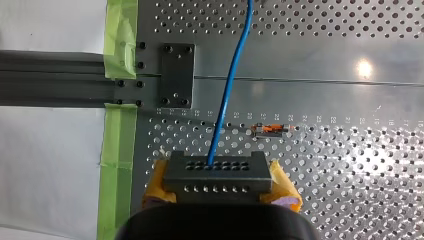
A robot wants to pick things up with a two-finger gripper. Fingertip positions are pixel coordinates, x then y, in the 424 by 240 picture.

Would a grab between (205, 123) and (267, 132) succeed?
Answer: No

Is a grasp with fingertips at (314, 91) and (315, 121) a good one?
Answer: No

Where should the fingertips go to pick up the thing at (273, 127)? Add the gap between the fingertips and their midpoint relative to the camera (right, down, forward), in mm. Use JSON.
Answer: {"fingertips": [[268, 113], [268, 143]], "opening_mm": 31, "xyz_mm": [58, 0, 315]}

